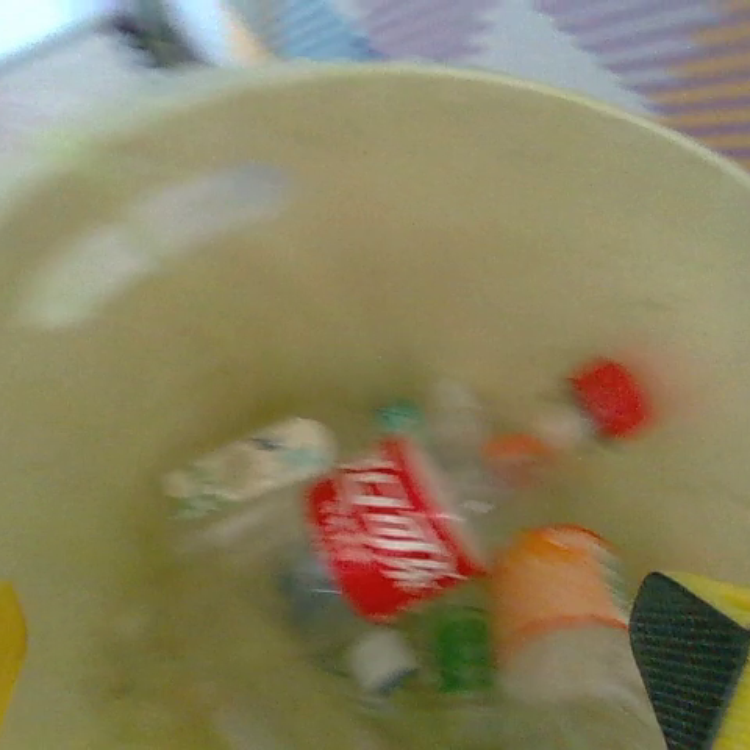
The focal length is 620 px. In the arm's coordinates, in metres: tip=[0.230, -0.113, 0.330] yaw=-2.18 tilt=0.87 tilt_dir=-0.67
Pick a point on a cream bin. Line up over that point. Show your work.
Cream bin: at (374, 233)
Going straight down, the gripper lands at: (292, 633)
Offset right in the picture: about 0.025 m
Offset up in the picture: about 0.134 m
Picture right, in the arm's axes = (cos(yaw), sin(yaw)) = (cos(-2.18), sin(-2.18)) = (-0.572, -0.820)
Picture up, in the arm's axes = (-sin(yaw), cos(yaw)) = (0.820, -0.572)
Move = offset right * picture right + offset up * picture up = 0.025 * (-0.572, -0.820) + 0.134 * (0.820, -0.572) = (0.096, -0.097) m
New position = tip + move = (0.230, -0.113) + (0.096, -0.097) = (0.326, -0.210) m
Distance to move = sqrt(0.096^2 + (-0.097)^2) = 0.136 m
Lined up before moving (within 0.02 m)? 0.136 >= 0.02, so no
